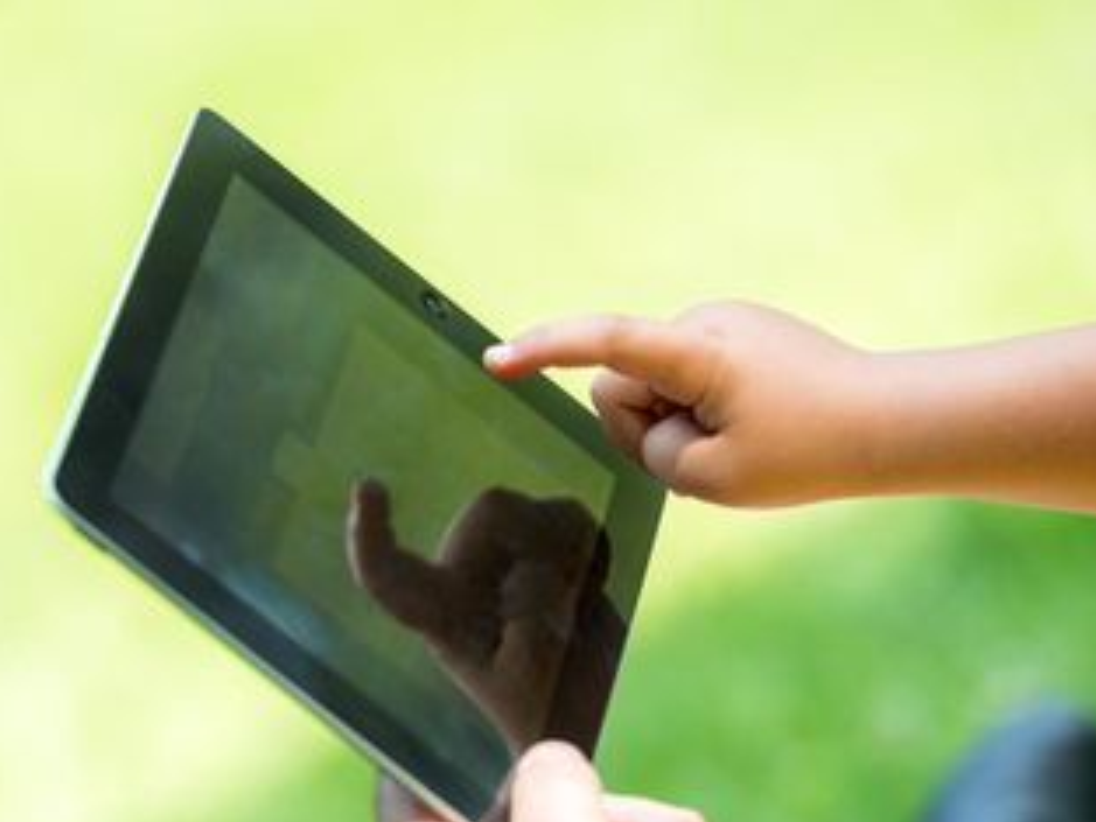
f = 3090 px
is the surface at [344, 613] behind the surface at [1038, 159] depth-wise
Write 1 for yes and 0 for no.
0
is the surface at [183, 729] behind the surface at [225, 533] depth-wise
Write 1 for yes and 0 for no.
1
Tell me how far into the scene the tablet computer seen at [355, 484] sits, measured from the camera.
37.7in
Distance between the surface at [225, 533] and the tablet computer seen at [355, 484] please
2.1in
